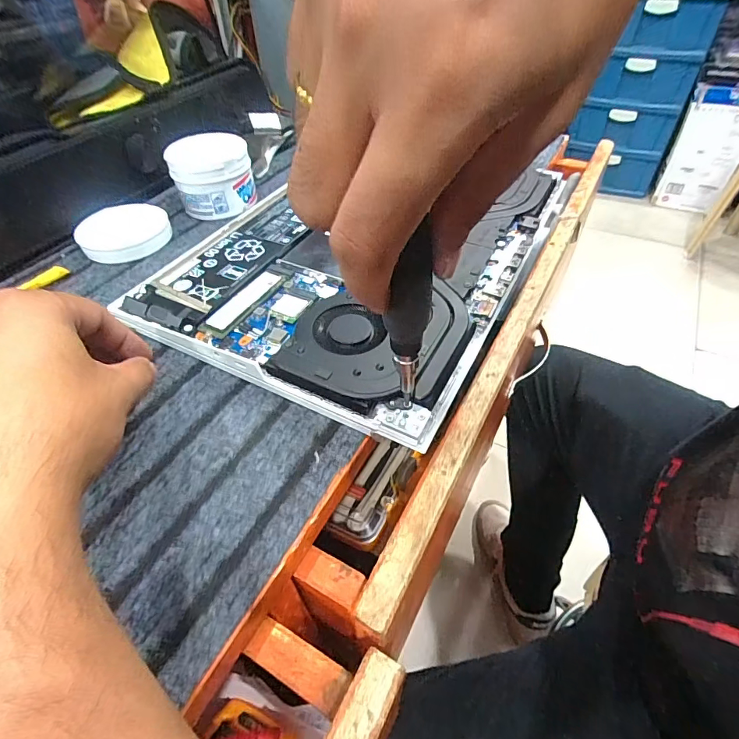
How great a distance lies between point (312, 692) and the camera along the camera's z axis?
0.623 ft

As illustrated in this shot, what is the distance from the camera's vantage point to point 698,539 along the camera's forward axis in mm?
276

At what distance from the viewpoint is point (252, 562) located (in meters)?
0.205

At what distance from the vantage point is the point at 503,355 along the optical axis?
29.7 centimetres

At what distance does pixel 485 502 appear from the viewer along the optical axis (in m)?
0.996

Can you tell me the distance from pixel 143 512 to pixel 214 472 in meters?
0.039

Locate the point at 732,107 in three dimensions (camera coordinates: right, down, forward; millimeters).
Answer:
(1393, -1004, 1660)

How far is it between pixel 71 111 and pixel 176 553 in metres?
0.459

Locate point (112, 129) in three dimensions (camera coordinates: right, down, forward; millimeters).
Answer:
(-241, -226, 406)

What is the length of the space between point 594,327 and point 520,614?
146.4 centimetres

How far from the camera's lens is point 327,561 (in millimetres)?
229

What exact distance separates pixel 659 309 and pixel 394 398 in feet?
6.616

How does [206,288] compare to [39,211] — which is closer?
[206,288]

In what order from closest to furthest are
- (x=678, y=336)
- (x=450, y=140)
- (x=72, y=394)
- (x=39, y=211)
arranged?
1. (x=450, y=140)
2. (x=72, y=394)
3. (x=39, y=211)
4. (x=678, y=336)

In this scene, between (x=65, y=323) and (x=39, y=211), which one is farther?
(x=39, y=211)

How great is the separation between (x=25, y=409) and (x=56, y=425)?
10 millimetres

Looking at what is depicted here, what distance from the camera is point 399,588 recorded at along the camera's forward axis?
7.86 inches

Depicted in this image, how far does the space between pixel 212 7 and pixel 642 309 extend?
1899 mm

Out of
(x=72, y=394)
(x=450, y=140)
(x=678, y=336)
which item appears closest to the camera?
(x=450, y=140)

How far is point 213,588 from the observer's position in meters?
0.197

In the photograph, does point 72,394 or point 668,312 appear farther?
point 668,312

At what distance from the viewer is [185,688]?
0.173 m

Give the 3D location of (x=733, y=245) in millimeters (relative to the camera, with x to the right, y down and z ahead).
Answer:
(1468, -501, 1743)
